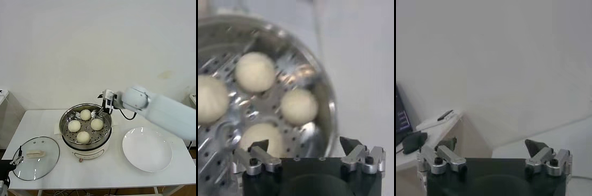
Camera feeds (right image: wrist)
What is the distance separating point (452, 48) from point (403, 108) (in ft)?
1.16

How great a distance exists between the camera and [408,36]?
0.71m

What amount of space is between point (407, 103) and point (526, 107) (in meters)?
0.53

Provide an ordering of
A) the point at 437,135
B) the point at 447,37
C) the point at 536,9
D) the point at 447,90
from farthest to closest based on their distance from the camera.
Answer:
the point at 447,90, the point at 447,37, the point at 536,9, the point at 437,135

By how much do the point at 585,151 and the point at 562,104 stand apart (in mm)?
213

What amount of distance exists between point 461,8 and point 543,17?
11.73 inches

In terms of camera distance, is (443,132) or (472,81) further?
(472,81)

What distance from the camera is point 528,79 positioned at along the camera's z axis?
0.67 m

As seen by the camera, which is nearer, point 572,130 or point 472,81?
point 572,130

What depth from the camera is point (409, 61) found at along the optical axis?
73.3 centimetres

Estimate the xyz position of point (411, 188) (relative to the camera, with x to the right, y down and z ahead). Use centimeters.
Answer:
(-43.4, 47.4, 89.0)

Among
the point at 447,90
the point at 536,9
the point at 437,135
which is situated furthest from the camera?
the point at 447,90

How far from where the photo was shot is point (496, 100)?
71.4 centimetres

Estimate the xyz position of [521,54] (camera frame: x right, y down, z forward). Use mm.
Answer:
(100, -162, 655)

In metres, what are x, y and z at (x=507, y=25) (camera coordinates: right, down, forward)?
(0.048, -0.263, 0.638)

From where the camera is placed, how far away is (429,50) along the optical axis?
707mm

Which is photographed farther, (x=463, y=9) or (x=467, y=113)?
(x=467, y=113)

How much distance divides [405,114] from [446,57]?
0.32 m

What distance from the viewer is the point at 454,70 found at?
71.1 cm

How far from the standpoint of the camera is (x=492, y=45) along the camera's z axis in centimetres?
66.3

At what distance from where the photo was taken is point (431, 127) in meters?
0.68

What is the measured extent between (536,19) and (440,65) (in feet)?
1.35

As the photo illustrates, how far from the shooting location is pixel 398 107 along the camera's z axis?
0.77 metres
